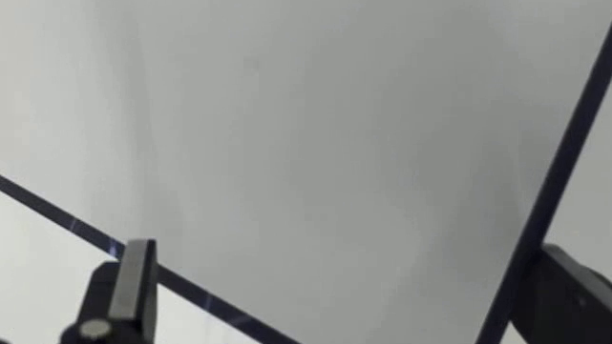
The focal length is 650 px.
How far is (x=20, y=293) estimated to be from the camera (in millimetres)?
570

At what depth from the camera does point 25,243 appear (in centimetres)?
52.8

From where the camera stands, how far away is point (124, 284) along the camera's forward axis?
13.2 cm

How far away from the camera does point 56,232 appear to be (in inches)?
19.47

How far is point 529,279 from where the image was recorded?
164mm

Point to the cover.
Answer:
[270, 79]
